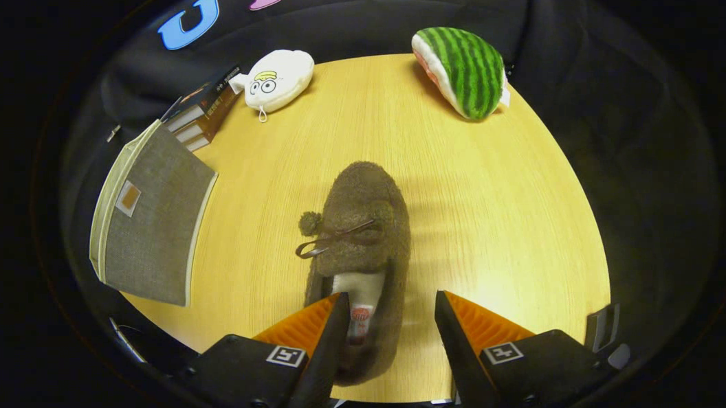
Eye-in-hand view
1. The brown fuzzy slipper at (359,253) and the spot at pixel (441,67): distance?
32 cm
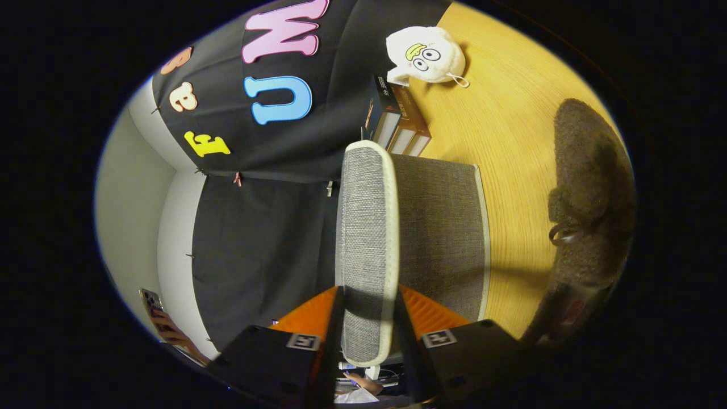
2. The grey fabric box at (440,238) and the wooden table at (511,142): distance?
17 cm
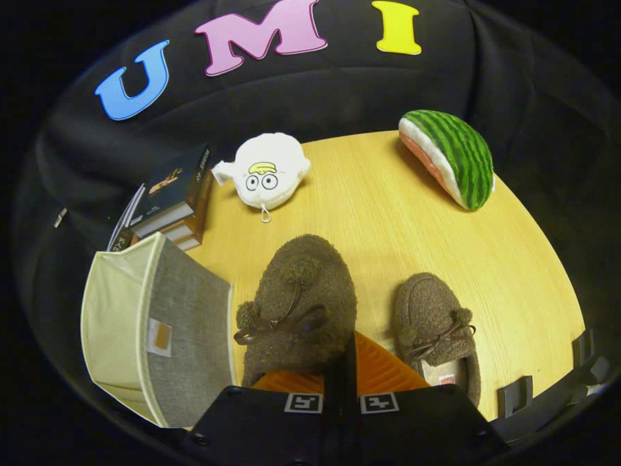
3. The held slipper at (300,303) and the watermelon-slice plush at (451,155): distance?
36 cm
